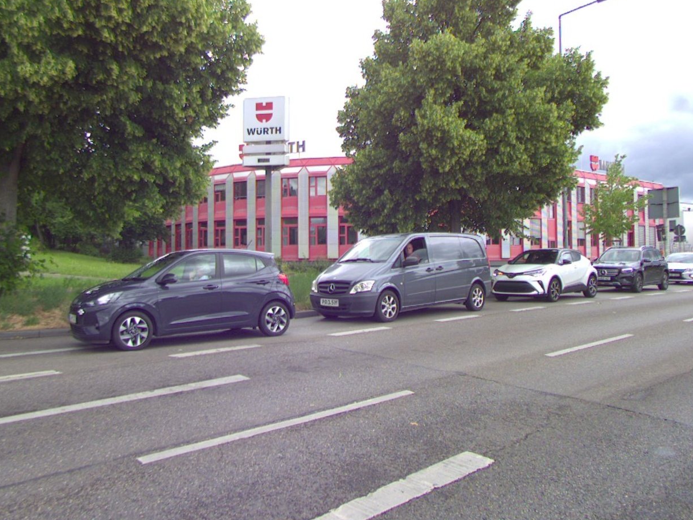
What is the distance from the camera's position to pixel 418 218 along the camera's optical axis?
19502 mm

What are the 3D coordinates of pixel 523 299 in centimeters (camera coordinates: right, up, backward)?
(497, -107, -1661)

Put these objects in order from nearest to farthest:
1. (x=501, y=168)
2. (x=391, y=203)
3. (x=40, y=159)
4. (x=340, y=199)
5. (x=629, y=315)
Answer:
(x=40, y=159)
(x=629, y=315)
(x=501, y=168)
(x=391, y=203)
(x=340, y=199)

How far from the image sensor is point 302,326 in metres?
10.6

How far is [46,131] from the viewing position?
9.47 m

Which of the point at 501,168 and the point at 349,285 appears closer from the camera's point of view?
the point at 349,285

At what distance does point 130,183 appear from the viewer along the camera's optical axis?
11424 millimetres

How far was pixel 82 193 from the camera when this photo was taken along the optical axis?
560 inches

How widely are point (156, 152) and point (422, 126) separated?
8230 mm

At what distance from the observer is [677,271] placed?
89.8 feet

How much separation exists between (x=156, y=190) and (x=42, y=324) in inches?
152

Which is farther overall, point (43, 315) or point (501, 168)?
point (501, 168)

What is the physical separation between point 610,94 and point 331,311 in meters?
12.8

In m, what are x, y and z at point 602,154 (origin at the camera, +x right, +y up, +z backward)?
(22.17, 8.93, -51.45)

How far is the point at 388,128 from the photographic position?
1944 cm

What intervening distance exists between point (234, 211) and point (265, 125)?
1675 centimetres

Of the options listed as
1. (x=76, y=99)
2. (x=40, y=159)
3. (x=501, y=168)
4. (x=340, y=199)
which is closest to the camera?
(x=76, y=99)

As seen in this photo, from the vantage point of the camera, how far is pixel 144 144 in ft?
35.3

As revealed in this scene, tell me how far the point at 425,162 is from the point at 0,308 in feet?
38.4

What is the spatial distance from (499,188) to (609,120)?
171 inches

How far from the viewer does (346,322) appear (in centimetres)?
1133

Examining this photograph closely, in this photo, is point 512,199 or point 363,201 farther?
point 512,199

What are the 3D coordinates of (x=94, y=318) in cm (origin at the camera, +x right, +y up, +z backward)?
(-362, -82, -785)
